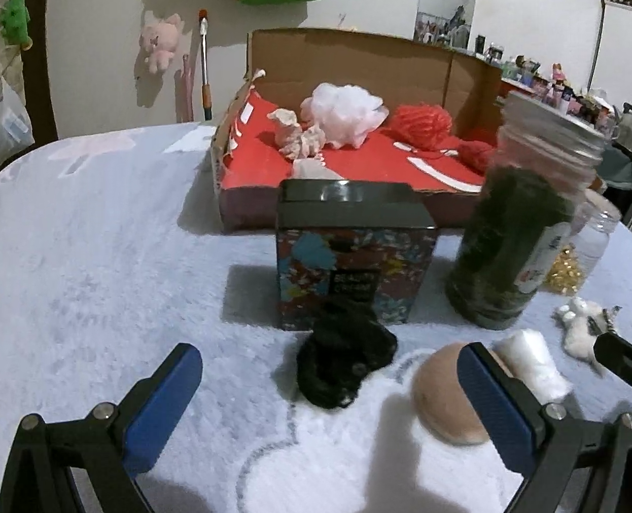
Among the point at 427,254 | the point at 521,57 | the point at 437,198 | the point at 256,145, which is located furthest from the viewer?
the point at 521,57

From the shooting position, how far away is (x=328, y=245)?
0.122 meters

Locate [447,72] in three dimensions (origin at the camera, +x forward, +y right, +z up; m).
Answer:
(0.367, 0.188, 0.269)

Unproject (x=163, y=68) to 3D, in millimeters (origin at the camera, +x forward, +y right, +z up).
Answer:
(969, -619, 751)

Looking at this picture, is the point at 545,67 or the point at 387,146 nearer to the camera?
the point at 387,146

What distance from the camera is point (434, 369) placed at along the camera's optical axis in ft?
0.426

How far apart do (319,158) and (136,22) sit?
1309mm

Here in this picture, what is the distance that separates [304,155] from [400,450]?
0.265 m

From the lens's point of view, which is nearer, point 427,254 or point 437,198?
point 427,254

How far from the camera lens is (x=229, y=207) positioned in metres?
0.195

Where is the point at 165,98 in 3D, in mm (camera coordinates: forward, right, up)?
(1135, -676, 697)

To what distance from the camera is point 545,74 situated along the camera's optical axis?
117.3 centimetres

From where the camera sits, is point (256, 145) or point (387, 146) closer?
point (256, 145)

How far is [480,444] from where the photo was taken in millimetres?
106

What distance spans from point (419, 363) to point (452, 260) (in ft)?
0.294

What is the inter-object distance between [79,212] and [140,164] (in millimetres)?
97

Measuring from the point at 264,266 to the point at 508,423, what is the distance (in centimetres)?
15.4

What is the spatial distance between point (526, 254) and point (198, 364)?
6.02 inches

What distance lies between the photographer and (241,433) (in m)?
0.111

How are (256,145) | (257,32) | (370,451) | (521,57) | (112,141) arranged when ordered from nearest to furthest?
(370,451), (256,145), (257,32), (112,141), (521,57)

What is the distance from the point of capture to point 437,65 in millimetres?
360

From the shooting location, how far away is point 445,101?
0.393 m

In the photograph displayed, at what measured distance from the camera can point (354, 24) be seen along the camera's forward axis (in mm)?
1037
